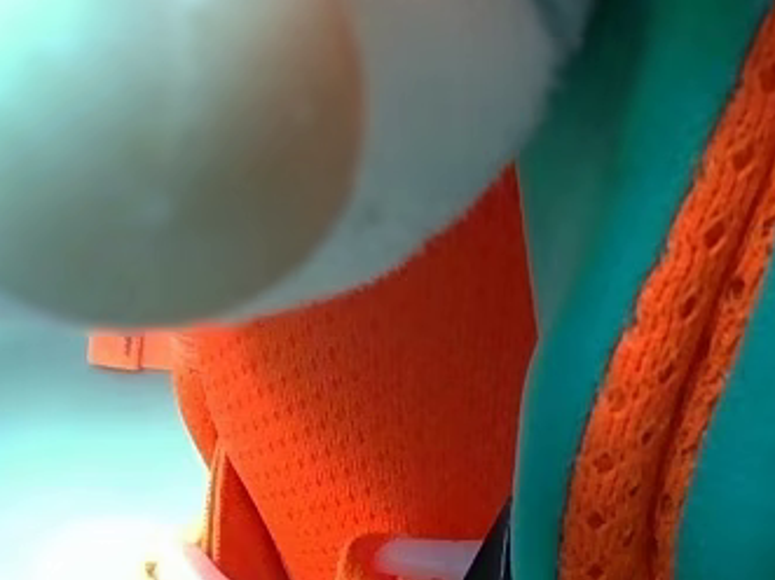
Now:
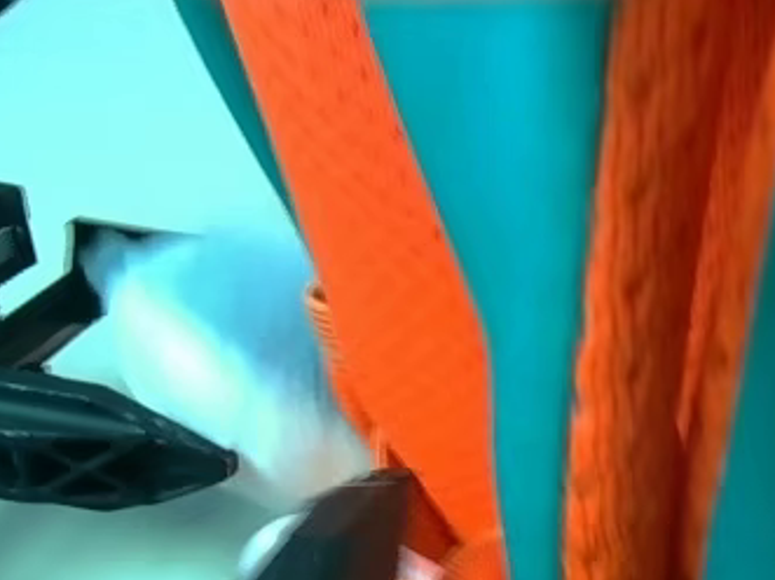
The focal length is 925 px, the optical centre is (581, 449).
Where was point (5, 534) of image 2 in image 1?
out of view
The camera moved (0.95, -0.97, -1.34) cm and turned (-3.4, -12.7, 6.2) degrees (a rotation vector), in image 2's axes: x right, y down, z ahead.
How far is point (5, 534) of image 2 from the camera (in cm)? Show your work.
Match in image 1: out of view, so can't triangulate
Depth by eye ≈ 34.5 cm
